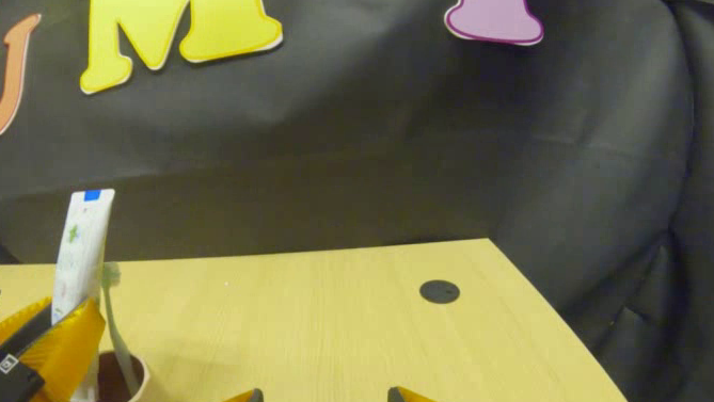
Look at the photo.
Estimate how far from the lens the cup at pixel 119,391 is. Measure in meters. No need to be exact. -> 0.20
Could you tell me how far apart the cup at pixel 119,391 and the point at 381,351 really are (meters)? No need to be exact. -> 0.27
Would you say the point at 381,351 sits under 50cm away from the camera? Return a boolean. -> true
